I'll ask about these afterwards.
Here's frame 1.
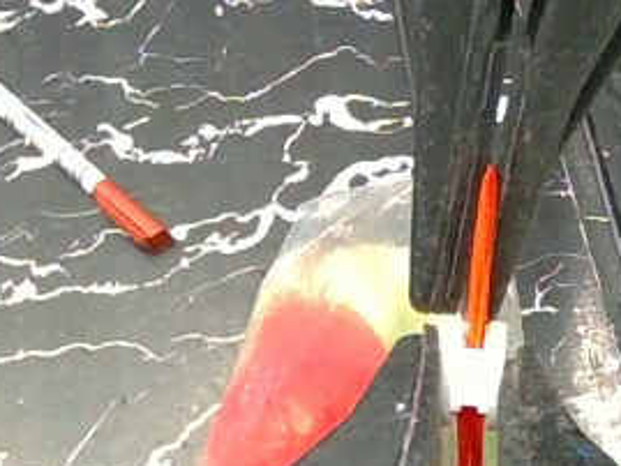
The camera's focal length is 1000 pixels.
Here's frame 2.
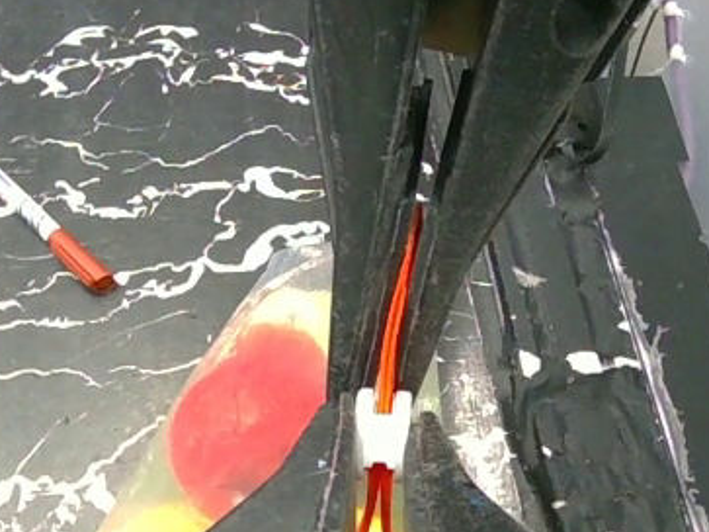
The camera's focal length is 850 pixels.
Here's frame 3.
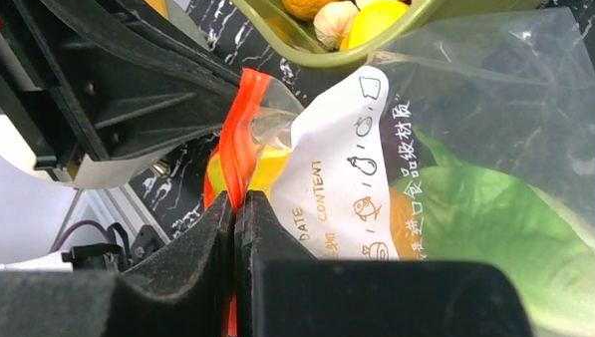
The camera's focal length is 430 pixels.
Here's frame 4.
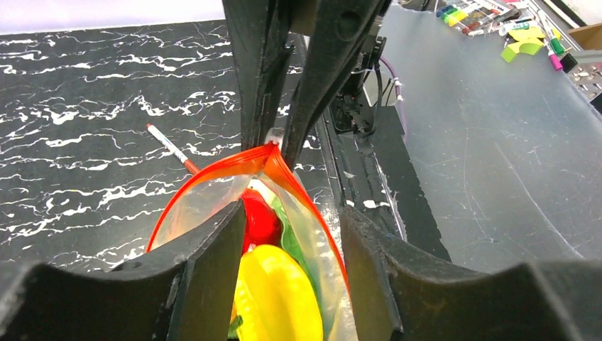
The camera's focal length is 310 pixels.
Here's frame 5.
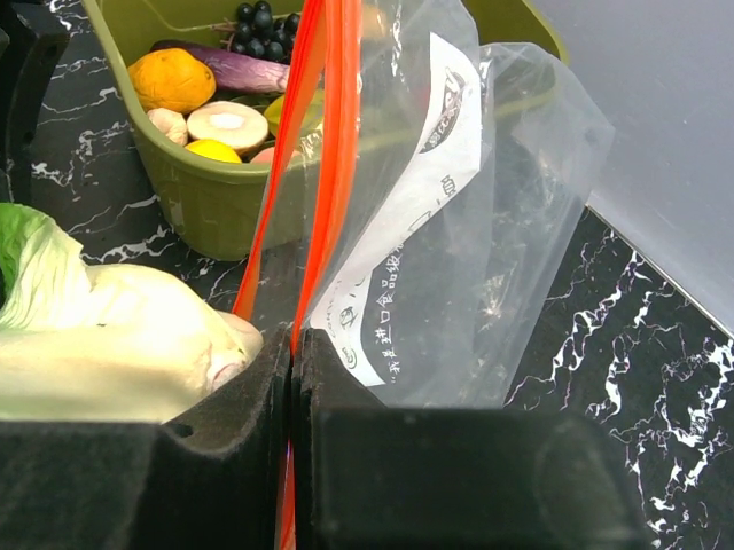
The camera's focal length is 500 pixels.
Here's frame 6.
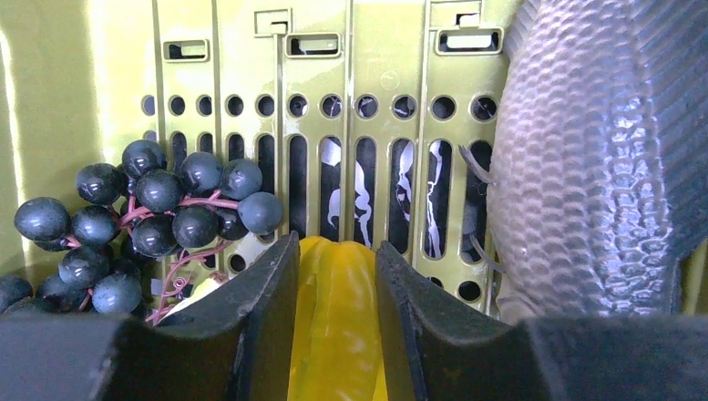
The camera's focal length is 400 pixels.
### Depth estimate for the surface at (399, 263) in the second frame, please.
approx. 0.141 m

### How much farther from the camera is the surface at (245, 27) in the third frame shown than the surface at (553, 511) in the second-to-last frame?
0.547 m

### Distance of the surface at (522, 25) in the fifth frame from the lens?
approx. 0.489 m

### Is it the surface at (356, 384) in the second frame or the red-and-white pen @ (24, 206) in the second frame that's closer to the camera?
the surface at (356, 384) in the second frame

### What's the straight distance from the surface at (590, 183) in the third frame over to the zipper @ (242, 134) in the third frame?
approx. 0.278 m

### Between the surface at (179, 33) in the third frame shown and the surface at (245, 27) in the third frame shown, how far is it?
approx. 0.407 m

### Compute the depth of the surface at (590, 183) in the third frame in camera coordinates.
approx. 0.316 m

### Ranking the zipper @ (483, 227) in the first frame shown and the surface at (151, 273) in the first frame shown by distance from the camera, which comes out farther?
the surface at (151, 273) in the first frame shown

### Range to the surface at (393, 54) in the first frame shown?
approx. 0.490 m

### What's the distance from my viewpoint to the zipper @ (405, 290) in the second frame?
approx. 0.143 m

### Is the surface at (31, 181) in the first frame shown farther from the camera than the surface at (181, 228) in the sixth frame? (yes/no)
yes

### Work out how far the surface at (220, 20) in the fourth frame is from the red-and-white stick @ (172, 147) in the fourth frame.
approx. 0.337 m

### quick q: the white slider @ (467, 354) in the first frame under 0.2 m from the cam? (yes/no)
yes

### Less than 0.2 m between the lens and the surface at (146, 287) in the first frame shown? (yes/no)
no

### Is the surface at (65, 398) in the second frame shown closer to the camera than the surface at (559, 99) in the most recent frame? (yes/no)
no

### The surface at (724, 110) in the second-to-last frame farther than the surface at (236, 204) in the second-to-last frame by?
approx. 0.145 m

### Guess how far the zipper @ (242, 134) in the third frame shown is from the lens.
approx. 0.151 m

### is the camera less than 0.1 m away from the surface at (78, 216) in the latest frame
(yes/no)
no

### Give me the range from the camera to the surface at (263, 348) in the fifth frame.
approx. 0.124 m

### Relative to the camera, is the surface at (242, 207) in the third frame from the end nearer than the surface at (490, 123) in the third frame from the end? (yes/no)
yes

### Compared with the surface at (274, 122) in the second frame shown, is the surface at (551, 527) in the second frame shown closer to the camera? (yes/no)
yes

